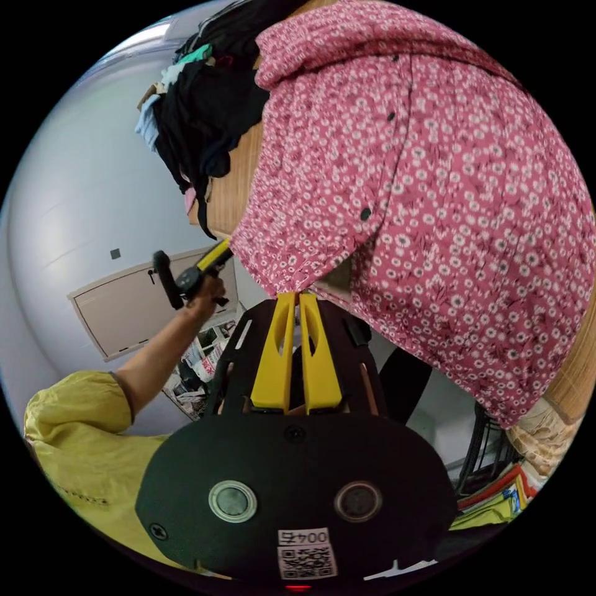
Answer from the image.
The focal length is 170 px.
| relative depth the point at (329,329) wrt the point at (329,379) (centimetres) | 2 |
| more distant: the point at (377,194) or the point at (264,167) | point at (264,167) |
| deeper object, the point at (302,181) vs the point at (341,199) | point at (302,181) |
